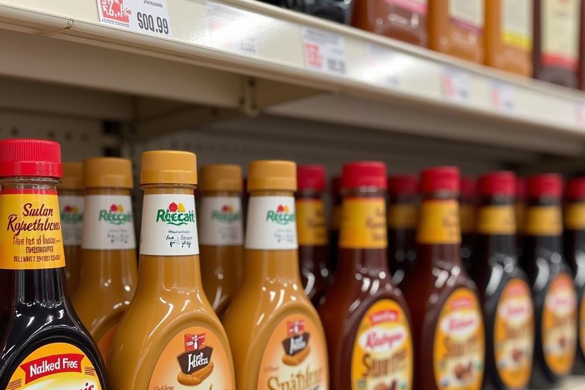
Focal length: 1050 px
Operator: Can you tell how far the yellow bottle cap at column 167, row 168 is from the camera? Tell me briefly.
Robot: It's about 22.7 in away.
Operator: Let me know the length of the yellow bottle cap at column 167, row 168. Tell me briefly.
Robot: It comes to about 1.2 in.
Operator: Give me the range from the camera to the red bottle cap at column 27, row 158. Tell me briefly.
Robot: About 20.7 in.
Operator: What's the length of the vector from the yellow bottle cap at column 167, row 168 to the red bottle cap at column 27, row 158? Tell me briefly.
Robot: Somewhere around 3.3 in.
